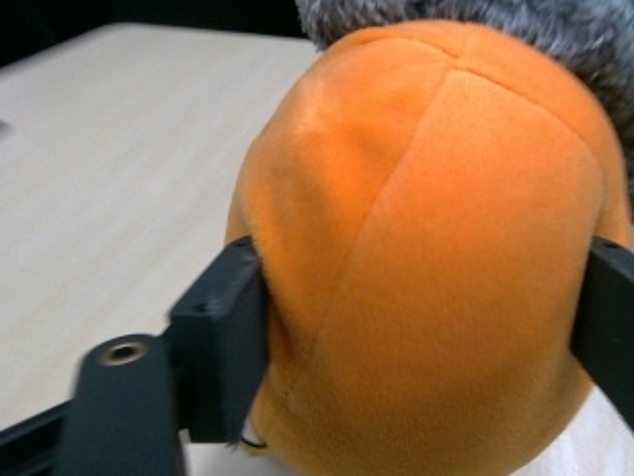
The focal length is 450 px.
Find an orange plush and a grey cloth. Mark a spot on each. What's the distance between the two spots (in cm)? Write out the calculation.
Orange plush: pixel (429, 193), depth ≈ 7.2 cm
Grey cloth: pixel (573, 19), depth ≈ 11.1 cm
Gap across the image ≈ 6.2 cm
Depth gap = 11.1 - 7.2 = 3.9 cm
Distance = sqrt(gap across the image^2 + depth gap^2) = sqrt(6.2^2 + 3.9^2) = 7.3 cm
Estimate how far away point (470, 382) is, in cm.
7.6
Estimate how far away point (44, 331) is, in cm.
20.3
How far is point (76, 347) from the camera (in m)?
0.20
